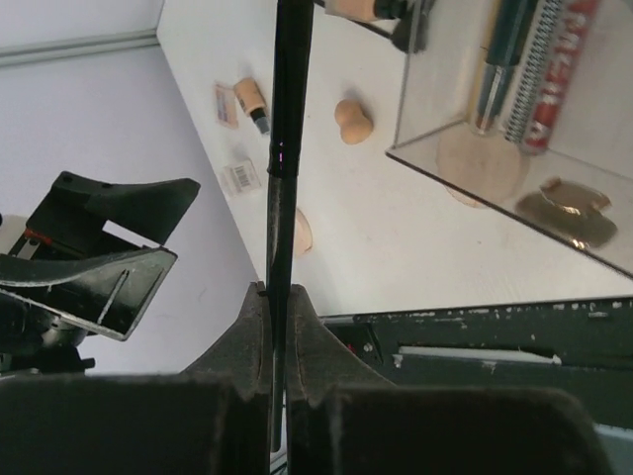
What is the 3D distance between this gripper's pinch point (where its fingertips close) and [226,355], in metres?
0.07

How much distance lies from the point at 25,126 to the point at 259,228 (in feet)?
1.71

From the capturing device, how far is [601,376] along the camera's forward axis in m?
0.39

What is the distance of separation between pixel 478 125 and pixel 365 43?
0.29 m

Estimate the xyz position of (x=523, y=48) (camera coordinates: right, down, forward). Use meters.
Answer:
(0.094, -0.086, 0.200)

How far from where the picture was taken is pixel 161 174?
0.94 m

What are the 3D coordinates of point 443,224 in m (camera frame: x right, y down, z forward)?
(0.139, -0.015, 0.482)

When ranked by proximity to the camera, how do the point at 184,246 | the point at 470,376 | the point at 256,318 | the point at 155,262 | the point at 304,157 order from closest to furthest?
the point at 256,318 < the point at 155,262 < the point at 470,376 < the point at 304,157 < the point at 184,246

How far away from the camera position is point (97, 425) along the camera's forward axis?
0.099 ft

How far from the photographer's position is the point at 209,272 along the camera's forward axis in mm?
959

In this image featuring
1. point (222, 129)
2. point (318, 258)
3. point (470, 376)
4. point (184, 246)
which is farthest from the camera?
point (184, 246)

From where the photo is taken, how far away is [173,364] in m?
0.88

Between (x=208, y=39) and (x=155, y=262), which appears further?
(x=208, y=39)

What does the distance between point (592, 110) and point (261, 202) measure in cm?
57.2

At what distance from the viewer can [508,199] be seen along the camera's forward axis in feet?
0.64

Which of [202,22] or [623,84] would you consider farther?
[202,22]

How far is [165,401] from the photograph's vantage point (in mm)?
32

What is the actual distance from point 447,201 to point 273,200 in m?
0.39

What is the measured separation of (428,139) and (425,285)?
34.0cm

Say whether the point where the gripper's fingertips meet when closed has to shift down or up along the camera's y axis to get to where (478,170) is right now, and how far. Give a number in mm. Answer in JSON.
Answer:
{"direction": "up", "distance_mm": 49}

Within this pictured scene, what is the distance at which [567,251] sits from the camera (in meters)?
0.38

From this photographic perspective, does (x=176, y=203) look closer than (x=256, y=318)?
No

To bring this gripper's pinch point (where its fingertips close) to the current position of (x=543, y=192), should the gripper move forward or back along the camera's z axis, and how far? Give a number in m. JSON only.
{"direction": "forward", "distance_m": 0.047}

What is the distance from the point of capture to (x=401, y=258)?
0.56 meters

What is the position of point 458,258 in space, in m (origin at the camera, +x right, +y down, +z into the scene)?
(0.155, 0.024, 0.483)

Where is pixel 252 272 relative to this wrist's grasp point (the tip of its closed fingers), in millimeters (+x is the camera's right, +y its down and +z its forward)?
(-141, 67, 861)

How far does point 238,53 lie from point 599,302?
0.60 meters
